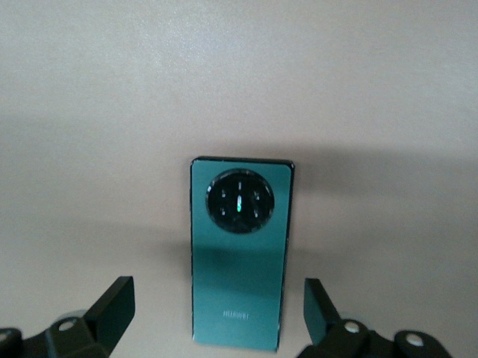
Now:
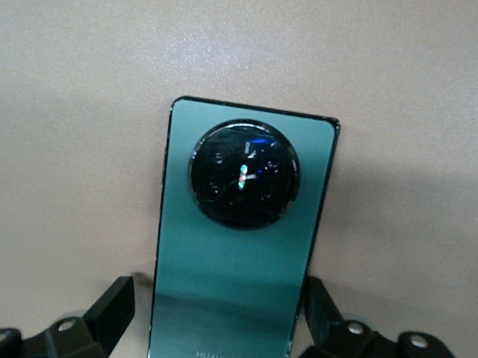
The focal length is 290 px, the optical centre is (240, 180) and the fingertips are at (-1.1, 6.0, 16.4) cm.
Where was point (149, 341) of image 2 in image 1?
[192, 309]
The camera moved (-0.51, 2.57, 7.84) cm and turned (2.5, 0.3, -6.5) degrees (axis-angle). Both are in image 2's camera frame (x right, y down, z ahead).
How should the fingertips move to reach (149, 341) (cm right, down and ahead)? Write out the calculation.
In image 1: (192, 309)
Lens distortion: small
Corrected for the turn = (192, 309) rotated by (-2.5, -0.3, 6.5) degrees = (174, 318)
Shift in x = 174 - 149 = 25 px
Pixels from centre = 174 - 240 = -66 px
Depth = (focal length × move right - pixels from centre × move ahead) / shift = (290 × (-0.51) - (-66) × 7.84) / 25 = (-147.9 - (-517.44)) / 25 = 369.54 / 25 = 14.8 cm
Right of the camera = (x - centre x) × depth / focal length = (149 - 240) × 14.8 / 290 = -4.6 cm
Down from the camera = (y - centre y) × depth / focal length = (341 - 180) × 14.8 / 290 = 8.2 cm
From the fingertips = (right, down, depth) - fingertips = (-4.6, 8.2, 14.8) - (-1.1, 6.0, 16.4) = (-3.5, 2.2, -1.6) cm
If I closed now, would that point be between the fingertips? no
